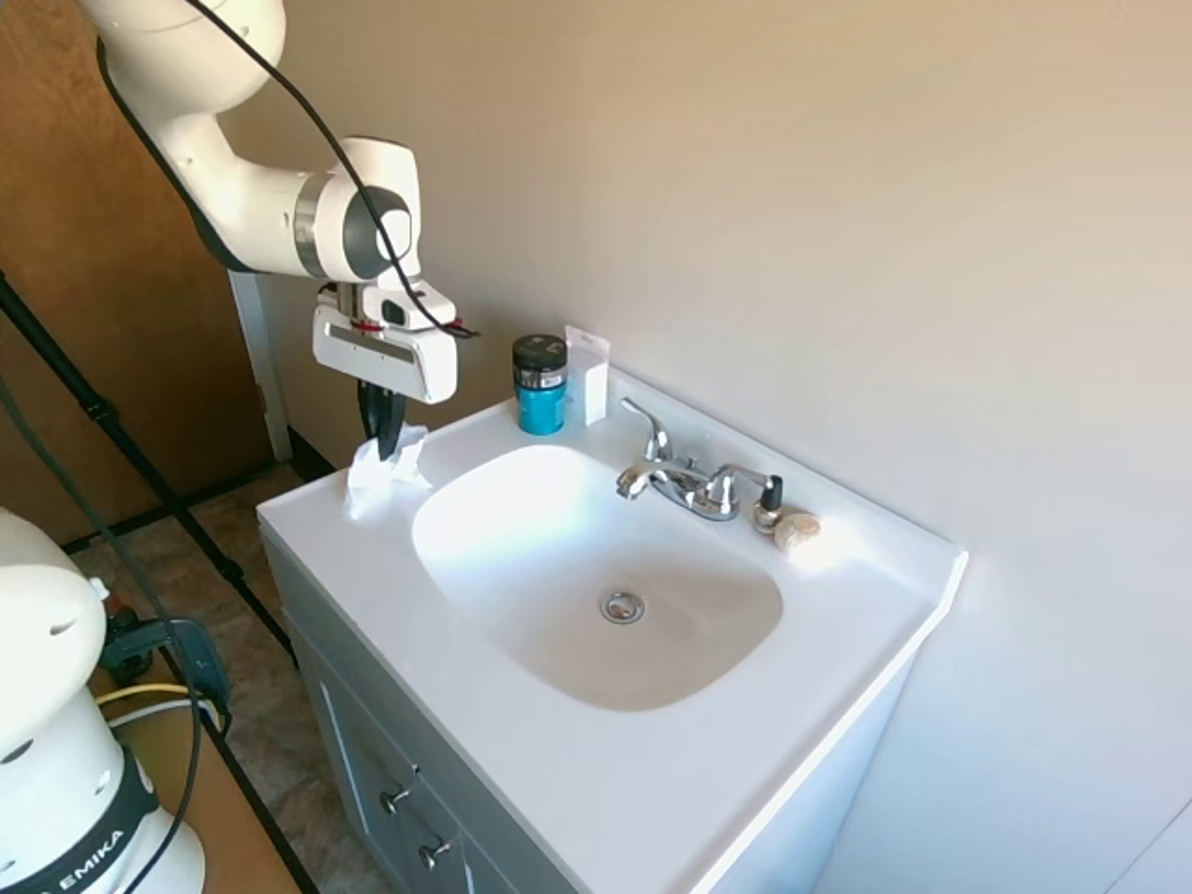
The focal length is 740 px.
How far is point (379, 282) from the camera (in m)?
0.752
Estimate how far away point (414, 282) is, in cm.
78.0
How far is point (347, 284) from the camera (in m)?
0.757
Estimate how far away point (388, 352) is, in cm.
79.1
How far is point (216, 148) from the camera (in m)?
0.616
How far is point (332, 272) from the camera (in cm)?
67.1
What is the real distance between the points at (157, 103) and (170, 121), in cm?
2.7
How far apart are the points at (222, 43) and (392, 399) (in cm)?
42.1
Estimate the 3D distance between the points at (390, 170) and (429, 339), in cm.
16.5
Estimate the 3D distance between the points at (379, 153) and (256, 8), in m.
0.253
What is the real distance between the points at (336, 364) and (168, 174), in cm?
28.4
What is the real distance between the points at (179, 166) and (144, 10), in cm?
19.2
